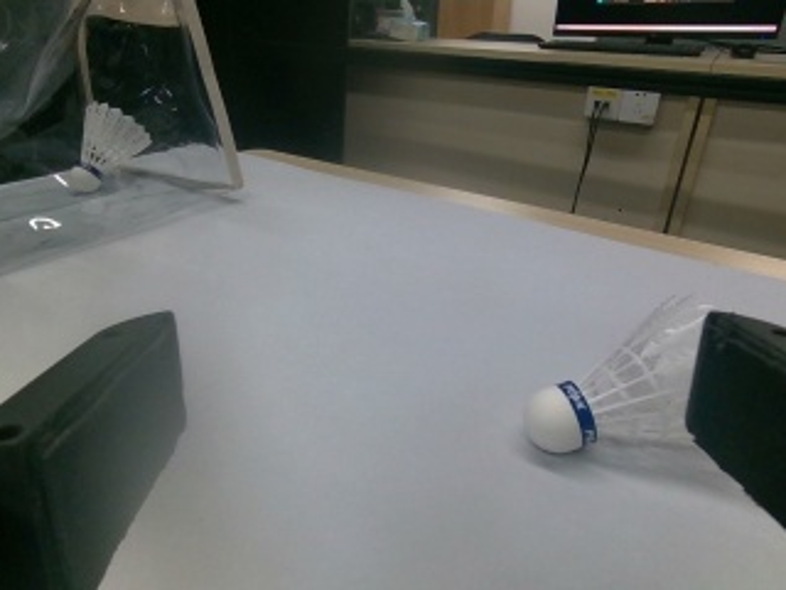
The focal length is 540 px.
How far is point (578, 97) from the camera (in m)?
1.329
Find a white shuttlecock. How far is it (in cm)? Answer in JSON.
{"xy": [116, 138], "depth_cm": 41.6}
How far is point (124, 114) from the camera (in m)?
0.414
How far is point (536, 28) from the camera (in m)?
1.934
